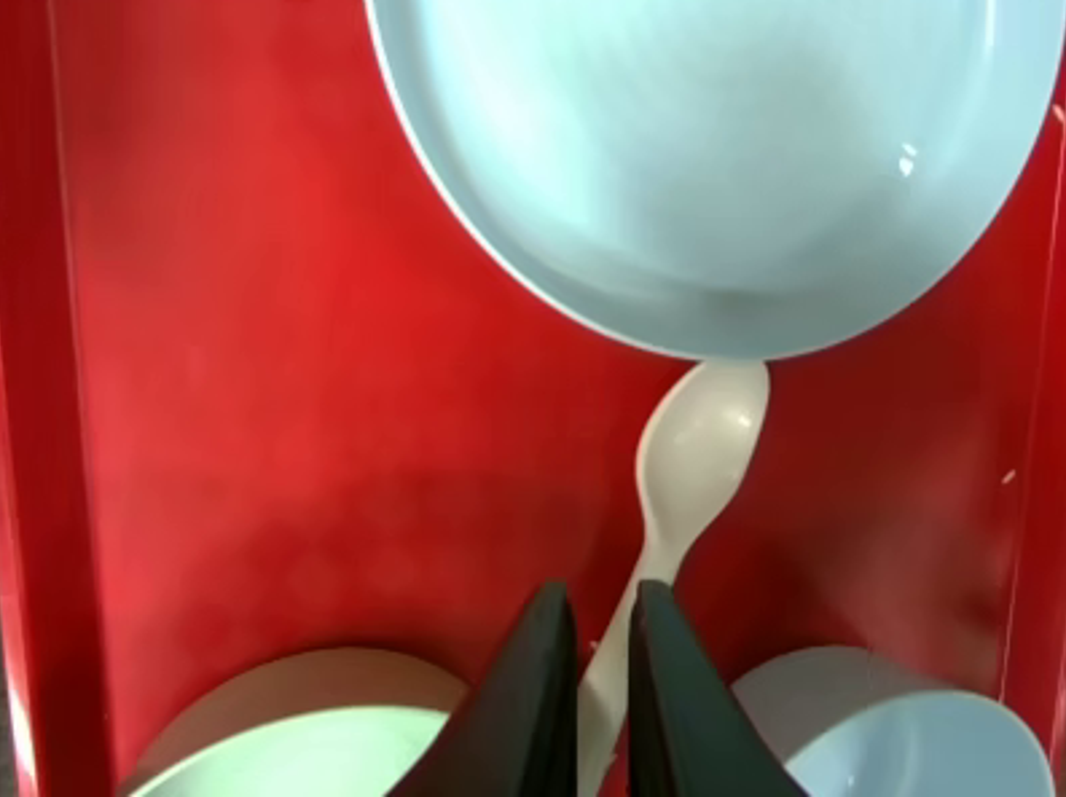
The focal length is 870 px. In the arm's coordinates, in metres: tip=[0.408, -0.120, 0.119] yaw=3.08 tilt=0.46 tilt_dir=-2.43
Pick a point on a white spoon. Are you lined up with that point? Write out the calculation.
White spoon: at (707, 419)
Where the gripper would land: (435, 383)
Gap right in the image ≈ 0.070 m
Gap up in the image ≈ -0.012 m
Image right, in the arm's axes = (cos(yaw), sin(yaw)) = (cos(3.08), sin(3.08)) = (-0.998, 0.062)
Image up, in the arm's axes = (-sin(yaw), cos(yaw)) = (-0.062, -0.998)
Move = gap right × image right + gap up × image up = 0.070 × (-0.998, 0.062) + (-0.012) × (-0.062, -0.998) = (-0.069, 0.016) m
Goal = tip + move = (0.408, -0.120) + (-0.069, 0.016) = (0.339, -0.104) m
Length of the move = √((-0.069)² + 0.016²) = 0.071 m
Lined up (within 0.02 m)? 0.071 ≥ 0.02, so no
